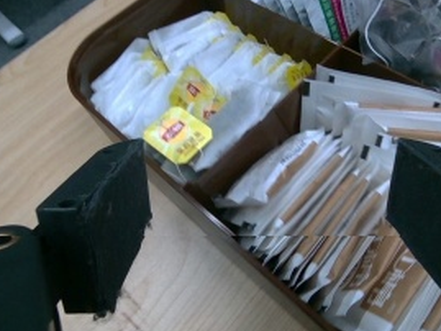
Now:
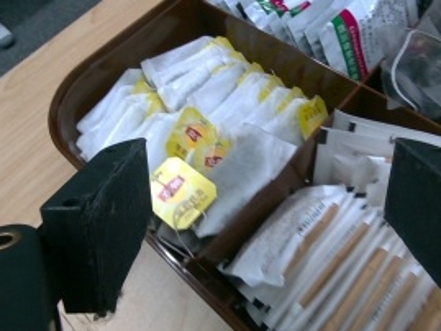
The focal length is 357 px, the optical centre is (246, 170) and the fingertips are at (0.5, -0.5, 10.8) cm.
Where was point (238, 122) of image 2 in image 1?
[233, 80]
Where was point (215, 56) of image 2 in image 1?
[215, 29]
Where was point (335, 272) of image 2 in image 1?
[313, 194]
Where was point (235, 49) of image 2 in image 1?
[232, 24]
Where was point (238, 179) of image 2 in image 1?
[231, 121]
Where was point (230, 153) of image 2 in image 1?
[225, 104]
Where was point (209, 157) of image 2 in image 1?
[207, 111]
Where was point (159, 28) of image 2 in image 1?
[165, 5]
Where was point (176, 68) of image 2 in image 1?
[179, 38]
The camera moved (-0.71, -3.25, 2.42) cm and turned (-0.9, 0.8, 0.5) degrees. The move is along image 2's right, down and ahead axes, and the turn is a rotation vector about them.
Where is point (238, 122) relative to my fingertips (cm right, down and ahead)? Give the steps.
In image 1: (233, 80)
Lens distortion: small
Corrected for the turn = (233, 80) rotated by (0.9, -0.8, -0.5) degrees = (227, 74)
Disparity in y = 74 - 122 = -48 px
Pixels from centre = 74 - 170 = -96 px
Depth = (focal length * move down - pixels from centre * move ahead) / disparity = (357 * (-3.25) - (-96) * 2.42) / (-48) = (-1160.25 - (-232.32)) / (-48) = -927.93 / (-48) = 19.3 cm
Right of the camera = (x - centre x) * depth / focal length = (238 - 246) * 19.3 / 357 = -0.4 cm
Down from the camera = (y - centre y) * depth / focal length = (122 - 170) * 19.3 / 357 = -2.6 cm
Offset = (right, down, depth) - fingertips = (-0.4, -2.6, 19.3) - (0.5, -0.5, 10.8) = (-0.9, -2.1, 8.5) cm
Would the fingertips close on that exact spot? no
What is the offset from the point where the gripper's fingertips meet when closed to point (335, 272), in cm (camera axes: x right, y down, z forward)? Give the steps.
In image 1: (313, 194)
Lens distortion: small
Corrected for the turn = (313, 194) rotated by (0.9, -0.8, -0.5) degrees = (308, 188)
Disparity in y = 188 - 272 = -84 px
Pixels from centre = 188 - 170 = 18 px
Depth = (focal length * move down - pixels from centre * move ahead) / disparity = (357 * (-3.25) - 18 * 2.42) / (-84) = (-1160.25 - 43.56) / (-84) = -1203.81 / (-84) = 14.3 cm
Right of the camera = (x - centre x) * depth / focal length = (335 - 246) * 14.3 / 357 = 3.6 cm
Down from the camera = (y - centre y) * depth / focal length = (272 - 170) * 14.3 / 357 = 4.1 cm
Offset = (right, down, depth) - fingertips = (3.6, 4.1, 14.3) - (0.5, -0.5, 10.8) = (3.1, 4.6, 3.5) cm
Would the fingertips close on that exact spot? no
